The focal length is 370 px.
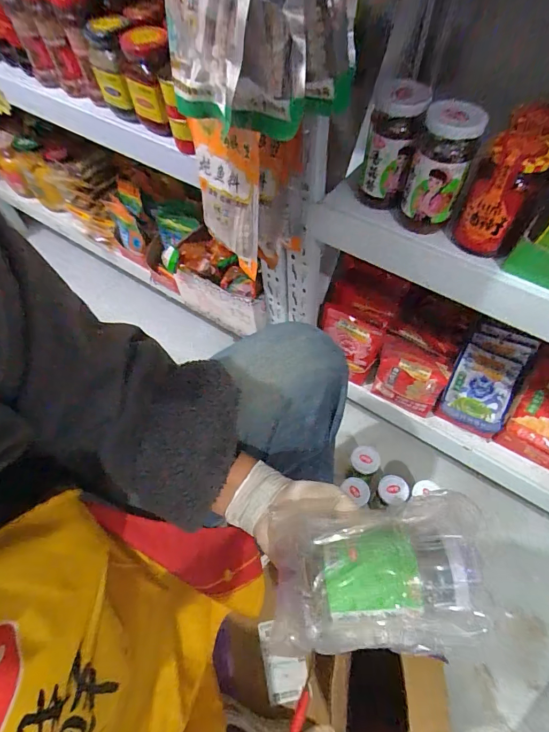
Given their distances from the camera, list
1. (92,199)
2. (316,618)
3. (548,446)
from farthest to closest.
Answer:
(92,199) > (548,446) > (316,618)

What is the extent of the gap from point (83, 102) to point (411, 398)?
0.765 meters

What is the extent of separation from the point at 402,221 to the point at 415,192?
44 millimetres

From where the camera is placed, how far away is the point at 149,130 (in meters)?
0.635

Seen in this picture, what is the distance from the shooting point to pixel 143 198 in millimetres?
912

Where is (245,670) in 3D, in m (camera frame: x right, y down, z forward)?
(-0.051, 0.547, 0.608)

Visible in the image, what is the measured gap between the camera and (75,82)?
68.8 cm

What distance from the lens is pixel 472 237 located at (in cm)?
43.1

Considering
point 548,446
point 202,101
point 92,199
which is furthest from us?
point 92,199

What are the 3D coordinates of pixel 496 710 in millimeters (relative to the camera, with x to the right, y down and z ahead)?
(395, 613, 582)

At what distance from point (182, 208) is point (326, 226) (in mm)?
500

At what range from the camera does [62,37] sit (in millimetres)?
638

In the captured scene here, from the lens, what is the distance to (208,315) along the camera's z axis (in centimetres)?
88.1

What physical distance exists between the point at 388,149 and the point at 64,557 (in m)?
0.487

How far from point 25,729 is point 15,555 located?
0.083 metres

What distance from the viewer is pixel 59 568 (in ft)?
0.704

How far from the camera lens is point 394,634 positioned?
9.58 inches

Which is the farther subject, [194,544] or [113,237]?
[113,237]

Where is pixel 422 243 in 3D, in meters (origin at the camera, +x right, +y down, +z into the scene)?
(0.181, -0.144, 0.470)

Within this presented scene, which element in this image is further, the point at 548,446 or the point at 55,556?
the point at 548,446

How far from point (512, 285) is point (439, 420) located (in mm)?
357

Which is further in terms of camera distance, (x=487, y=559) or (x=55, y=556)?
(x=487, y=559)

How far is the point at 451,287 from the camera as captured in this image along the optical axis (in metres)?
0.467
